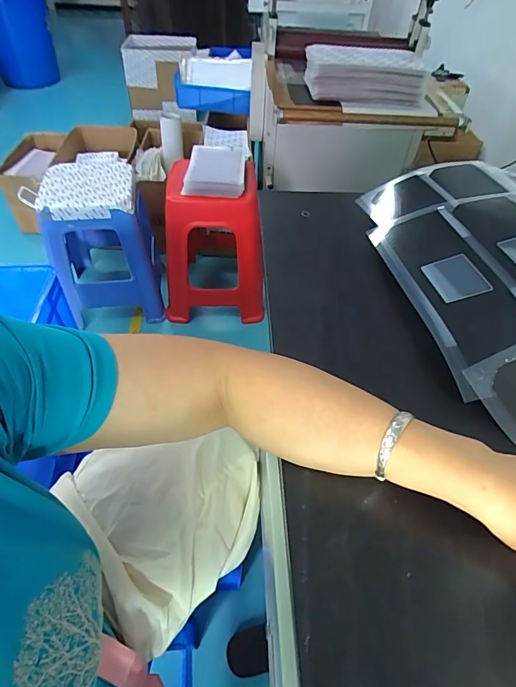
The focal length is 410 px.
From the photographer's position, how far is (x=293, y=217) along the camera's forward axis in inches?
24.05

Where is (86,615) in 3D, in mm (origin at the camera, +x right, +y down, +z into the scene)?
(-132, 210, 315)

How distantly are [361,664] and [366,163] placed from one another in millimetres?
1358

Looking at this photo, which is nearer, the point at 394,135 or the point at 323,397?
the point at 323,397

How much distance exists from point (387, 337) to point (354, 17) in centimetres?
215.8

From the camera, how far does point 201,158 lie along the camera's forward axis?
4.325ft

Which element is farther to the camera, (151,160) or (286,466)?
(151,160)

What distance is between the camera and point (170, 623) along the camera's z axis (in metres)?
0.476

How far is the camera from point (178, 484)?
460 millimetres

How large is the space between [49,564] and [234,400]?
17.8 centimetres

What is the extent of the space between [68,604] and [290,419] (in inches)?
8.46

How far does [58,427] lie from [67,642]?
0.159 meters

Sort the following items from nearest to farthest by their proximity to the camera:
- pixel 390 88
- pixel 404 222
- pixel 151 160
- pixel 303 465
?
pixel 303 465, pixel 404 222, pixel 390 88, pixel 151 160

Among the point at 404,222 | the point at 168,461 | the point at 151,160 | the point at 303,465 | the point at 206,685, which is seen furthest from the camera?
the point at 151,160

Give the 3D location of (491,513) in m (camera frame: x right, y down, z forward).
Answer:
(0.168, 0.123, 0.295)

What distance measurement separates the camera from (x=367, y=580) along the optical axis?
0.957 ft

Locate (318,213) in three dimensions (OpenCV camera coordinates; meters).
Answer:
(0.091, -0.196, 0.613)

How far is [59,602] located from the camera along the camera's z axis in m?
0.297

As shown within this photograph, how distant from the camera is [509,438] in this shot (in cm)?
37.6

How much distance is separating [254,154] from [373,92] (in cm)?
56.1

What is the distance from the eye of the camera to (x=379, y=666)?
0.261m

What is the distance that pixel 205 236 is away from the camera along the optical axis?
159.7 cm

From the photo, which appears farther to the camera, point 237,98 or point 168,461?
point 237,98
